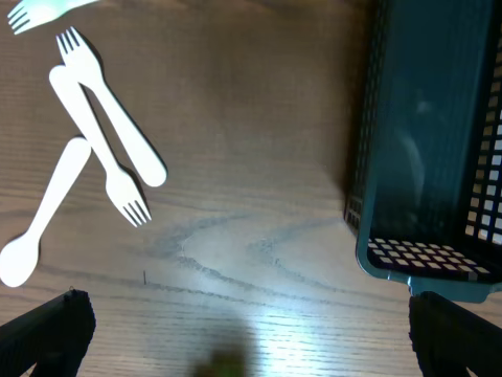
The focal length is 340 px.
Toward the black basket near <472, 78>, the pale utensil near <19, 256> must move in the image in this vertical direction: up.
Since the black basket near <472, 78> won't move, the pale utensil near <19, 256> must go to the right in the image to meet it.
